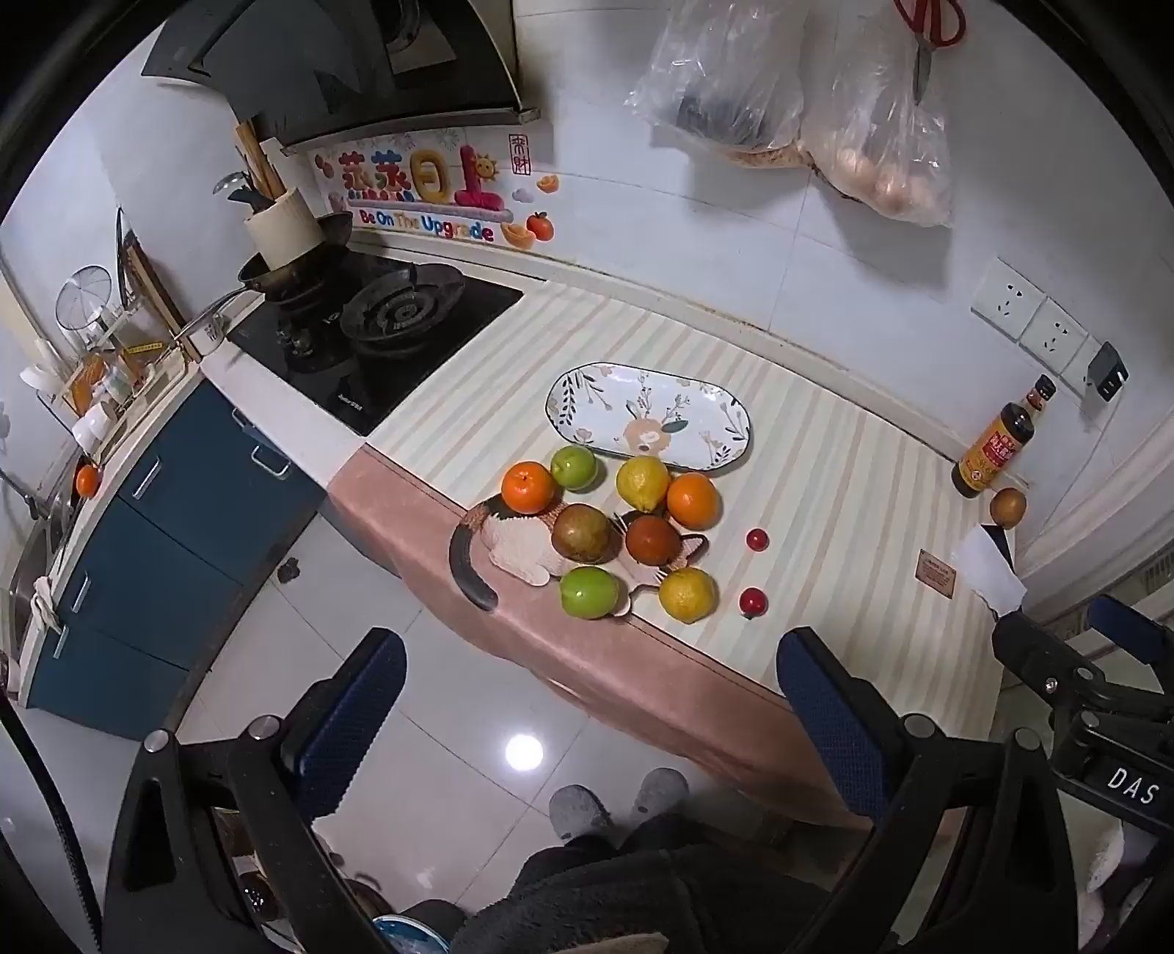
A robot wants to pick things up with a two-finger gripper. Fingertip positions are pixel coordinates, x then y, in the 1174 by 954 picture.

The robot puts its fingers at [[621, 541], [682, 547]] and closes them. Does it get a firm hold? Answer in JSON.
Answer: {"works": true}

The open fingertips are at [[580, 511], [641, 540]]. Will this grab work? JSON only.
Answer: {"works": false, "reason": "finger_hits_object"}

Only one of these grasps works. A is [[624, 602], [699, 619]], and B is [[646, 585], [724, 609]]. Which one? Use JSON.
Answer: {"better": "B", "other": "slips"}

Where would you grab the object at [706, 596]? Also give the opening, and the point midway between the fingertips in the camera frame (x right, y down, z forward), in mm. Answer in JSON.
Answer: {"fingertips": [[654, 580], [716, 614]], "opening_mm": 78, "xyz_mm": [101, 106, 467]}

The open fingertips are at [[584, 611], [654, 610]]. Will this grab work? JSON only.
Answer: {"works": false, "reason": "finger_hits_object"}

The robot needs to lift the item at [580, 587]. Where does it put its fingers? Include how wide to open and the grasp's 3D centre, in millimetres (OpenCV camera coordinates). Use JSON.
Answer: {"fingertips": [[554, 600], [627, 594]], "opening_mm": 78, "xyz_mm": [0, 105, 474]}

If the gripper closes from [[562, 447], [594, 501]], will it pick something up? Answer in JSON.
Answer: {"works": true}

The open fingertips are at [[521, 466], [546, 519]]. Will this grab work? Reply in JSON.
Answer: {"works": true}

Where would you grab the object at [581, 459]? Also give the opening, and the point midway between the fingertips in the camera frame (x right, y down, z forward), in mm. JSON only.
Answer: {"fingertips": [[547, 462], [569, 500]], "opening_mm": 62, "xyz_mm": [-39, -22, 549]}

